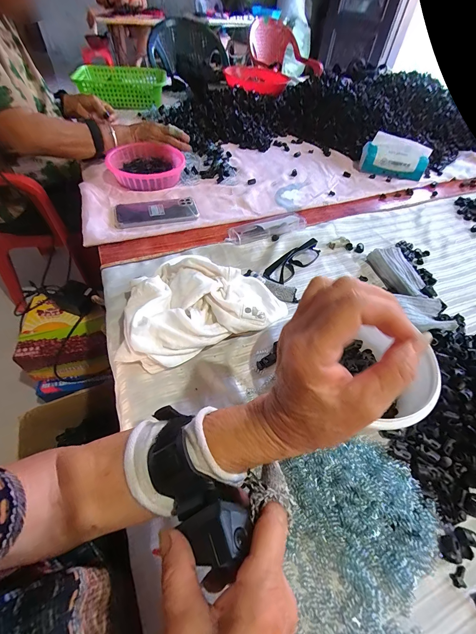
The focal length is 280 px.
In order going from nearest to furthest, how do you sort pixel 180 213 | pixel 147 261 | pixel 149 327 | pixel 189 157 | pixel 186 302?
pixel 149 327, pixel 186 302, pixel 147 261, pixel 180 213, pixel 189 157

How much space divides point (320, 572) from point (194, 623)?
15.7 cm

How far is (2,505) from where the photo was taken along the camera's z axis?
168 millimetres

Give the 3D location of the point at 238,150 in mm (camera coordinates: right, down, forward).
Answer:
(2, -541, 896)

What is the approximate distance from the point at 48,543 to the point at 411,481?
32.2 cm

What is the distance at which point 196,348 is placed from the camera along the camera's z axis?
35.2cm

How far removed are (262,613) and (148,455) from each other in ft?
0.363

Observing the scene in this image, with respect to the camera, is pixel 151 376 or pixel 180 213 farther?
pixel 180 213

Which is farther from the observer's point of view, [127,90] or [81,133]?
[127,90]

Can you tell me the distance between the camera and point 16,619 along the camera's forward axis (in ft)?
0.577

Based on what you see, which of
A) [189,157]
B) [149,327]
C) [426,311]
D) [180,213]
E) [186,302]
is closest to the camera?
[149,327]

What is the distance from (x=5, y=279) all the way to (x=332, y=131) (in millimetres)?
1256

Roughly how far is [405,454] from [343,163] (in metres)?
0.834

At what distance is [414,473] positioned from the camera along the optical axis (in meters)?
0.290

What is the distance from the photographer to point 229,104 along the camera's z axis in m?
1.030

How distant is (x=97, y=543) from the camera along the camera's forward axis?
29.8cm

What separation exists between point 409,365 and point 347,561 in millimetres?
211

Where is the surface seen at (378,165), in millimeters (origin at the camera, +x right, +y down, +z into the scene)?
(390, -422, 767)

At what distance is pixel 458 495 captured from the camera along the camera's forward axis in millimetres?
277

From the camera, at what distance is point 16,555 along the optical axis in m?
0.181

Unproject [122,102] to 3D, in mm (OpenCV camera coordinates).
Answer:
(-623, -1164, 1493)

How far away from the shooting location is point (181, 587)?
0.154m

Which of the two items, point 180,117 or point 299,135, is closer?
point 299,135
